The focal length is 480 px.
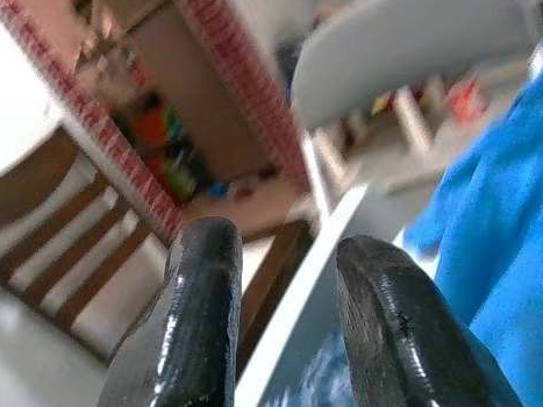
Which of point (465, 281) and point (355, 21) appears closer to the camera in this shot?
point (465, 281)

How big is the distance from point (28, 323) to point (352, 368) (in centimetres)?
103.5

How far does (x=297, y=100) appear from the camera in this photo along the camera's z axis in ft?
3.03

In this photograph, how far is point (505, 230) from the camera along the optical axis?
0.618 ft

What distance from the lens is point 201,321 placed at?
2.52 inches

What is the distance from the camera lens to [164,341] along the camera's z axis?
6.2cm

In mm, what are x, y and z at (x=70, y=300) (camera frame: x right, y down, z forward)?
(-432, 209, 992)

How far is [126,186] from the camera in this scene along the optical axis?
1180 millimetres

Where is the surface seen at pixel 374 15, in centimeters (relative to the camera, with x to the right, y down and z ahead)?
(18.1, -32.9, 83.9)

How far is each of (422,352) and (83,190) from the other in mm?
1122

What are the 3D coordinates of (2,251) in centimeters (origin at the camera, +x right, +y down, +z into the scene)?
(-54.3, 9.7, 93.1)

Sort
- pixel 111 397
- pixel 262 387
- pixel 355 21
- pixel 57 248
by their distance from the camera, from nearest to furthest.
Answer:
pixel 111 397 → pixel 262 387 → pixel 355 21 → pixel 57 248

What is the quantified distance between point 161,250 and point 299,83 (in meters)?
0.55

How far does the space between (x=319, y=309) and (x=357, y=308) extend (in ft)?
1.02

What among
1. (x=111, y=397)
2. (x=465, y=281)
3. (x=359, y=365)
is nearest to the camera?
(x=111, y=397)

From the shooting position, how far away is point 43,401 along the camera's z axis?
937 mm

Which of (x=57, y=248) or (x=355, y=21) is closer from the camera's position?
(x=355, y=21)

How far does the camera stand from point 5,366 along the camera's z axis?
90.7 cm

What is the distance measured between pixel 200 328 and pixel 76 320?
110.5 centimetres

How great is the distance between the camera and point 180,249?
0.08 metres

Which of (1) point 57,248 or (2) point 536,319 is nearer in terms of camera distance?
(2) point 536,319

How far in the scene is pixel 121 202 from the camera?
1.15 metres
